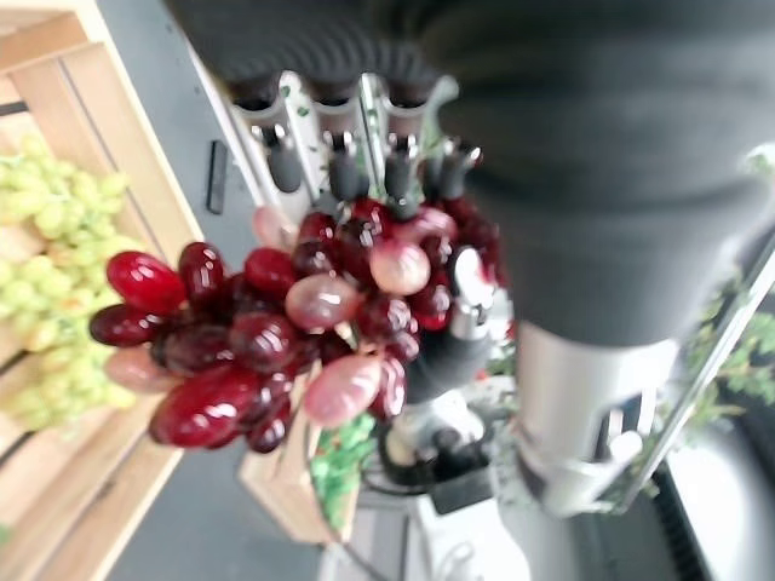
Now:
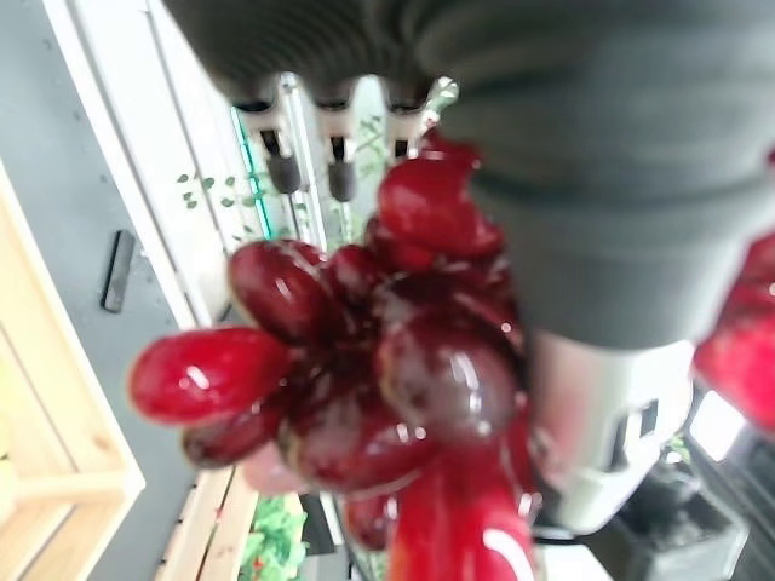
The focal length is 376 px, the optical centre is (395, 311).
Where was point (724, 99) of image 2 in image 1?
on the gripper
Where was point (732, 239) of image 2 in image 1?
on the gripper
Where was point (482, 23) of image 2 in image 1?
on the gripper
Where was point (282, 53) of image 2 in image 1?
on the gripper
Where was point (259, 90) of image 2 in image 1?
on the gripper
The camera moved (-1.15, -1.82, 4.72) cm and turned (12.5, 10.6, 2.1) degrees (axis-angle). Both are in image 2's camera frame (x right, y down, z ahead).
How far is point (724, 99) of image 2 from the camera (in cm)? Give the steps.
In image 1: it moves with the camera, so can't triangulate
Depth by eye ≈ 4.3 cm
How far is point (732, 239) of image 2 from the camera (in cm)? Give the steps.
In image 1: it moves with the camera, so can't triangulate
Depth by eye ≈ 5.2 cm
